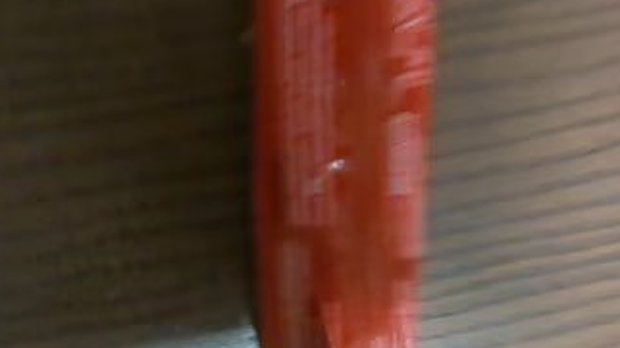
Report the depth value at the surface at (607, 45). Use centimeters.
11 cm
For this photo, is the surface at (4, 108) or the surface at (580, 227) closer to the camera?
the surface at (4, 108)
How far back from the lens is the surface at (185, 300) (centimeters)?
10 cm
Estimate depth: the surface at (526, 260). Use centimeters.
12 cm
